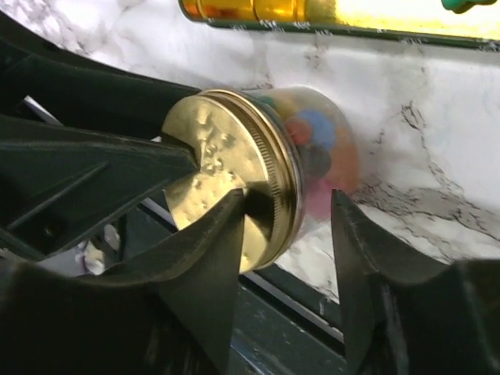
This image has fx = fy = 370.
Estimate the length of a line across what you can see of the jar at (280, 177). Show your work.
Actual span ≈ 9.0 cm
Endpoints: (176, 183), (358, 173)
Span in the image = √((358 - 176)² + (183 - 173)²) = 182 px
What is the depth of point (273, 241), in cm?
14.9
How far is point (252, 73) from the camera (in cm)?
22.7
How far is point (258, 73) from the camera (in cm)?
22.4
